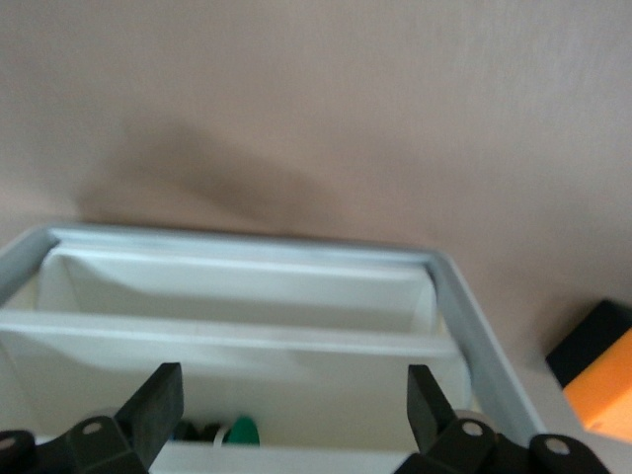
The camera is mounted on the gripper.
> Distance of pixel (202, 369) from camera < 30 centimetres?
Yes
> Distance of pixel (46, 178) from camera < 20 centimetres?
No
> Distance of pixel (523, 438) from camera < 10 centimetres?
No
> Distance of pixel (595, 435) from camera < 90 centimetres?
Yes
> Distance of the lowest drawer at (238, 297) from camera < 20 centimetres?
No
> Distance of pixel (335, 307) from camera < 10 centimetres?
No
